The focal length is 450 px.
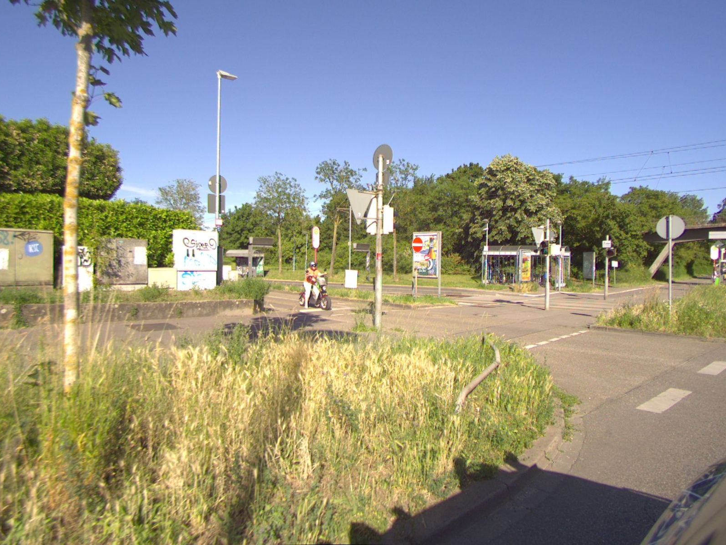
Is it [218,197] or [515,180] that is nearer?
[218,197]

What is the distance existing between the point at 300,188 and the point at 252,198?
4948 millimetres

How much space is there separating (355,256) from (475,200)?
57.1 ft

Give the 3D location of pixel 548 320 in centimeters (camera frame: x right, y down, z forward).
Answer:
(542, 135, 1359)

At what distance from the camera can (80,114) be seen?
108 inches

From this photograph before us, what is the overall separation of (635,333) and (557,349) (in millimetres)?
3954

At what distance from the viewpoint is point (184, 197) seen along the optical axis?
61.5m

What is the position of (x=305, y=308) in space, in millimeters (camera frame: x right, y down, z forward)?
(-1914, 1146, 14900)

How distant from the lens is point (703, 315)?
11.4m

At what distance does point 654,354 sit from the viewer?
28.4 ft

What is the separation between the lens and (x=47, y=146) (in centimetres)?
1079

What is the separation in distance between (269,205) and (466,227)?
19282mm

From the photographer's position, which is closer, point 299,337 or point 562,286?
point 299,337

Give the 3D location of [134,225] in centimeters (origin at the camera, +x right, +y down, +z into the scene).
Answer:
(-582, -115, 1114)

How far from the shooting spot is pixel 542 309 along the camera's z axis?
58.1ft

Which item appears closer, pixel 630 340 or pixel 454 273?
pixel 630 340

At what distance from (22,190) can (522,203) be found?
111ft

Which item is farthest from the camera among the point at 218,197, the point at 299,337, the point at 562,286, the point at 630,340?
the point at 562,286

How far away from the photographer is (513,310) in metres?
16.7

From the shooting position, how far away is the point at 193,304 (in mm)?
10242

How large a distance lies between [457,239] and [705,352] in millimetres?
38101

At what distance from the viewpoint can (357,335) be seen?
9313mm

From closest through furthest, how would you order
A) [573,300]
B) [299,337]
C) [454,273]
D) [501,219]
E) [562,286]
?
[299,337] < [573,300] < [562,286] < [501,219] < [454,273]
